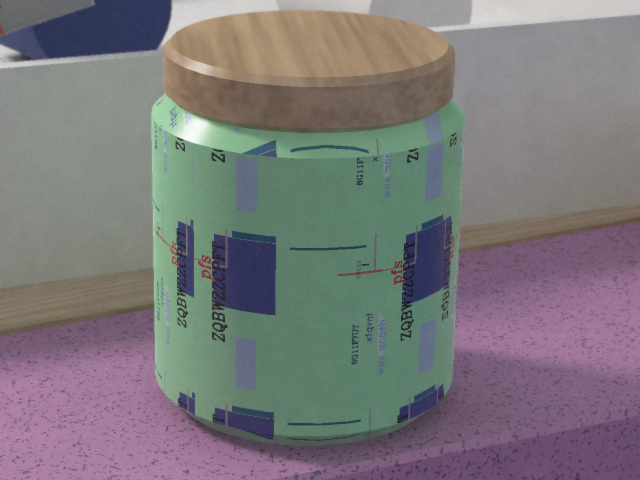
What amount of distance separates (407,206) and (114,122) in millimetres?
151

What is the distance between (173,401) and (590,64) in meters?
0.235

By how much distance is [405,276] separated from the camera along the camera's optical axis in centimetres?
46.5

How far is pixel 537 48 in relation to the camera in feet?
2.068

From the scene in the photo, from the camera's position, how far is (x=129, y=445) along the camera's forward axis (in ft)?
1.566

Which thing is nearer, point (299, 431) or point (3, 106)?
point (299, 431)

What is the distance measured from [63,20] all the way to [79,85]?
0.626ft

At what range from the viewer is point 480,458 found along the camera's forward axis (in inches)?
19.12

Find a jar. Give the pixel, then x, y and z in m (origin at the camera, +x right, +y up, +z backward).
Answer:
[306, 224], at (-0.004, 0.004, -0.450)

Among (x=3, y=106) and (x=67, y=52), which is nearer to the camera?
(x=3, y=106)

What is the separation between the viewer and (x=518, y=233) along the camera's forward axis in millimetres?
637

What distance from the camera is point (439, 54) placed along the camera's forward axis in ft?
1.530

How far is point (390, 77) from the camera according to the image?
0.447 metres

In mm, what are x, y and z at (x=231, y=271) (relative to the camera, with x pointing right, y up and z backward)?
(-23, -8, -459)

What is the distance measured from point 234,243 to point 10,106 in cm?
13.6

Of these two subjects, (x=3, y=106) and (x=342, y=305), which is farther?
(x=3, y=106)

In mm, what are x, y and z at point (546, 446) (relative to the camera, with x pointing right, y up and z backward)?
(65, -59, -494)

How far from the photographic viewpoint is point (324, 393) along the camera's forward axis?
0.467 m
